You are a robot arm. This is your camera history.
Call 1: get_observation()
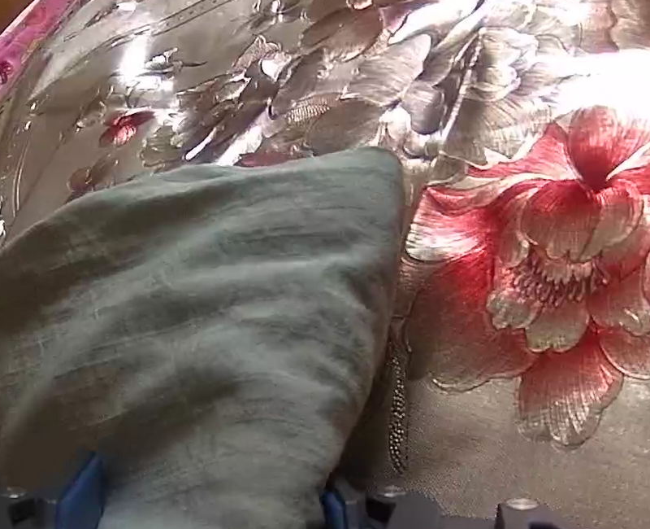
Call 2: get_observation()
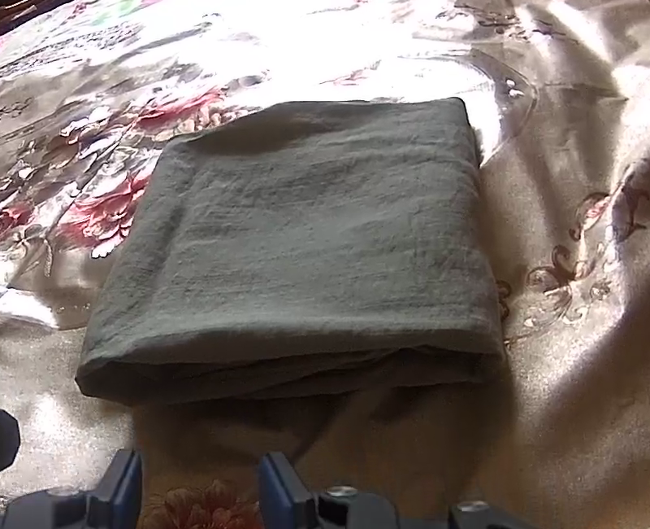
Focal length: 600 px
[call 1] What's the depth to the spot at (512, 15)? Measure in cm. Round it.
24
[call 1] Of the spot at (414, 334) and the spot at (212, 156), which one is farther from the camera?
spot at (212, 156)
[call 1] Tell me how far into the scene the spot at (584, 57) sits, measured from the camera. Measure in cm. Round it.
21
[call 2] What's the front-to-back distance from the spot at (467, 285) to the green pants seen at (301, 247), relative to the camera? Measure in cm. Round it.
4
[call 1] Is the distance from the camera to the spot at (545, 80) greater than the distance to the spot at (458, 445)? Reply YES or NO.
YES
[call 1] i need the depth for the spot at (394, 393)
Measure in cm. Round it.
15
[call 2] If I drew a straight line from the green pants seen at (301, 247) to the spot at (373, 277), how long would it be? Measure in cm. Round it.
5
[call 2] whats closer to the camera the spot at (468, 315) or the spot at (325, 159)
spot at (468, 315)
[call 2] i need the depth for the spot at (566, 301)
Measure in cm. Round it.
27
